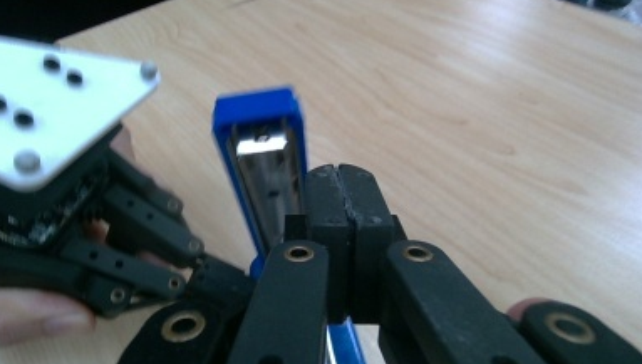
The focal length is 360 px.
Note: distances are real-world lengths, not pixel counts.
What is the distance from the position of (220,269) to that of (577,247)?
0.20m

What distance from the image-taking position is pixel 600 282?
0.673ft

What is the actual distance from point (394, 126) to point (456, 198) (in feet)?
0.26

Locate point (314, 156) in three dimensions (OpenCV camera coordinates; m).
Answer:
(-0.005, -0.019, 0.272)

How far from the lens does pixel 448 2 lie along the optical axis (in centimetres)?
41.6

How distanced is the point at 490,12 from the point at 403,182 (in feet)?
0.87

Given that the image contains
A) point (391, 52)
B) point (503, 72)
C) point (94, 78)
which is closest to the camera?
point (94, 78)

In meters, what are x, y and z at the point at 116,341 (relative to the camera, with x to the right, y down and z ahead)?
(-0.109, 0.085, 0.189)

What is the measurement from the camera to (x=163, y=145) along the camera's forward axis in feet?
0.93

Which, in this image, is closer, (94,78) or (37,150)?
(37,150)

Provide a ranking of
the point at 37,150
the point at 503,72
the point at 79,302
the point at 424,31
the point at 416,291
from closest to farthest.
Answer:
the point at 416,291 → the point at 37,150 → the point at 79,302 → the point at 503,72 → the point at 424,31

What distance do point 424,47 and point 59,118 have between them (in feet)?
1.09

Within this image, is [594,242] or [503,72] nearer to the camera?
[594,242]

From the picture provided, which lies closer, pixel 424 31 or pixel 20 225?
pixel 20 225

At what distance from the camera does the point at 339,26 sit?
1.283ft

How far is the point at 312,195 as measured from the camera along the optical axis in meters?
0.09

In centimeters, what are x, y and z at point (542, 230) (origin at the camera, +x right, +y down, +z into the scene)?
(13.5, 3.0, 22.7)

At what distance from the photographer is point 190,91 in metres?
0.33

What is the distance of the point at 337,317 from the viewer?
8.4 cm

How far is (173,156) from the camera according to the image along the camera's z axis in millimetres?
275

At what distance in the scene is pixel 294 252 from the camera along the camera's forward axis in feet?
0.24

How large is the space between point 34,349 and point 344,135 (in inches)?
9.20

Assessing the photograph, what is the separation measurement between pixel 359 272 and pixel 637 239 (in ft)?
0.75
